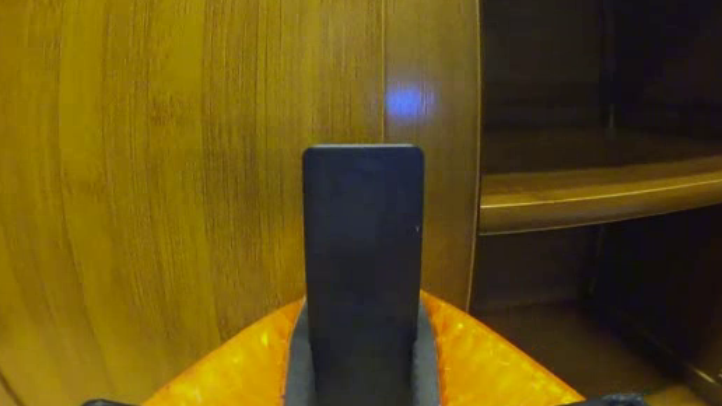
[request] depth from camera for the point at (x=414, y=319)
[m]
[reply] 0.126
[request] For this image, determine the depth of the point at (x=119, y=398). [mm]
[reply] 192
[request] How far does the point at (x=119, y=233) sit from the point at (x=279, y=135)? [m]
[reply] 0.081
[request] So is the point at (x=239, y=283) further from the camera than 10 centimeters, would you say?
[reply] Yes.
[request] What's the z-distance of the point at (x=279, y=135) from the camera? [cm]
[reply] 15.1
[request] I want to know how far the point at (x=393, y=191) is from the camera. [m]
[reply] 0.118
